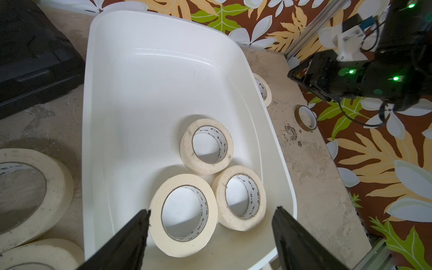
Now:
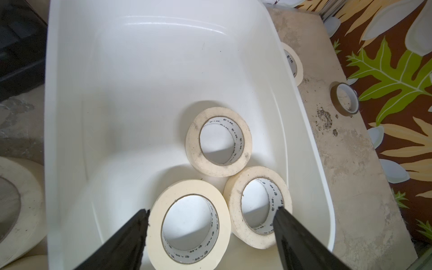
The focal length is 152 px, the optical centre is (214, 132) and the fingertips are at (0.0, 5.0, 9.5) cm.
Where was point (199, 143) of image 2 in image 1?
[192, 146]
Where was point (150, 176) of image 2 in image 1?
[151, 173]
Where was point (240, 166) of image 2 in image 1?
[224, 164]
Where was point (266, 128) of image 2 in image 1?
[244, 138]
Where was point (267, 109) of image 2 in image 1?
[245, 122]
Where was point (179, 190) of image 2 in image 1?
[176, 181]
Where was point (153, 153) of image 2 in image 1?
[153, 154]
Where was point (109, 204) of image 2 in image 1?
[117, 195]
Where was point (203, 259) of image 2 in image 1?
[195, 238]
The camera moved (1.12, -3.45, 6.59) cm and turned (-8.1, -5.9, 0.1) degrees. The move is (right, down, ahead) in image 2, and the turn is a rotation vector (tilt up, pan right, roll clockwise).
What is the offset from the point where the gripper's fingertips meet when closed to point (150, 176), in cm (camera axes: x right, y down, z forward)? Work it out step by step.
In image 1: (151, 173)
Lens distortion: small
Without the rotation = (151, 173) rotated by (8.1, 5.9, -0.1) degrees = (170, 150)
Parallax in y = 150 - 176 = -26 px
Pixels from centre = 150 - 132 = 18 px
Depth = (focal length * move down - pixels from centre * move ahead) / parallax = (152 * (-3.45) - 18 * 6.59) / (-26) = (-524.4 - 118.62) / (-26) = -643.02 / (-26) = 24.7 cm
Right of the camera ≈ -10.4 cm
Down from the camera ≈ 6.8 cm
Offset = (right, down, depth) - fingertips = (-10.4, 6.8, 24.7) - (0.0, 5.0, 9.5) = (-10.4, 1.8, 15.2) cm
Would the fingertips close on that exact spot? no
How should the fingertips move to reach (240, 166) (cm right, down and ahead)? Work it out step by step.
In image 1: (224, 164)
Lens distortion: small
Without the rotation = (224, 164) rotated by (8.1, 5.9, -0.1) degrees = (240, 142)
Parallax in y = 142 - 166 = -24 px
Pixels from centre = 142 - 132 = 10 px
Depth = (focal length * move down - pixels from centre * move ahead) / parallax = (152 * (-3.45) - 10 * 6.59) / (-24) = (-524.4 - 65.9) / (-24) = -590.3 / (-24) = 24.6 cm
Right of the camera ≈ 4.2 cm
Down from the camera ≈ 5.1 cm
Offset = (right, down, depth) - fingertips = (4.2, 5.1, 24.6) - (0.0, 5.0, 9.5) = (4.2, 0.1, 15.1) cm
Would the fingertips close on that exact spot? no
